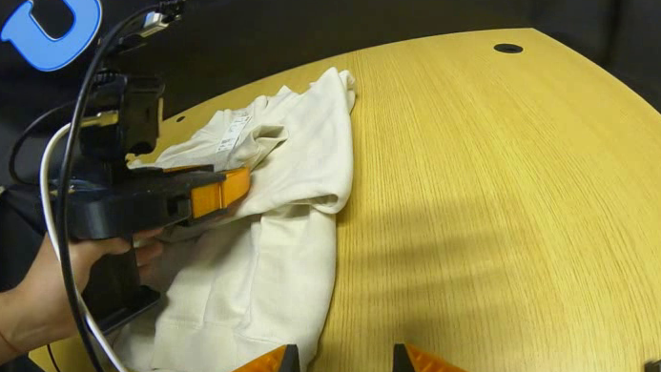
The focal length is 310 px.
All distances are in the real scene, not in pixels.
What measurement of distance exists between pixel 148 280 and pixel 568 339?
42.0cm

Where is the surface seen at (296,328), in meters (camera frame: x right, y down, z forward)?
(-0.026, 0.119, 0.203)

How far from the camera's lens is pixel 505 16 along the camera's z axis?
51.3cm

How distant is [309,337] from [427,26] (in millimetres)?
685

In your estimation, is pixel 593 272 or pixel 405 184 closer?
pixel 593 272

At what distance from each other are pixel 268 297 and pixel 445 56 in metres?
0.530

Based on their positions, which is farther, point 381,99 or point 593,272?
point 381,99

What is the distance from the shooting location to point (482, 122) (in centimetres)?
32.3

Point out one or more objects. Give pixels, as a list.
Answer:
- cable (61, 178)

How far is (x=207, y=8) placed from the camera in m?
0.488

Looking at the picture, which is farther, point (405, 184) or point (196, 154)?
point (196, 154)

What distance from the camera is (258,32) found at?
57.3cm

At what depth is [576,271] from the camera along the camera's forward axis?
0.540 ft

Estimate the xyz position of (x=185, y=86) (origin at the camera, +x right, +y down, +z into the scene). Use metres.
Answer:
(-0.347, -0.280, 0.642)

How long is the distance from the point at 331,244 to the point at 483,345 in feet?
0.514

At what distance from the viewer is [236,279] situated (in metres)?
0.275

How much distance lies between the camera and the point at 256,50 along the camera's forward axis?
0.611 m

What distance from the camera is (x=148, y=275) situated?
287 mm
